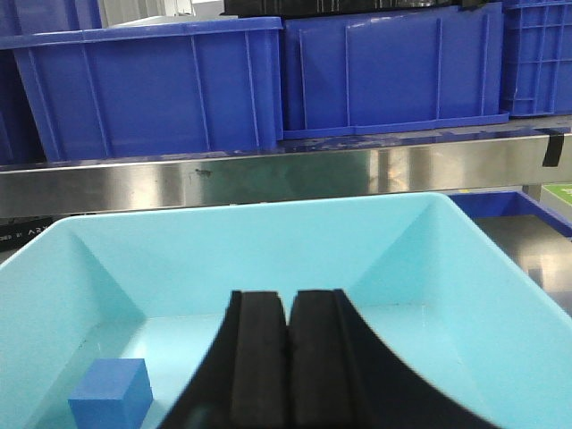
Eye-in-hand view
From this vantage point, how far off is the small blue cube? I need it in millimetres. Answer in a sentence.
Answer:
Its depth is about 258 millimetres.
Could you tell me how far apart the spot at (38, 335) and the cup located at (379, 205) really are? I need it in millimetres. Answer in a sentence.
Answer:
I don't see the cup anywhere in the frame.
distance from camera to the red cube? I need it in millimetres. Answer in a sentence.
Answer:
I can't tell, because I don't see any red cube.
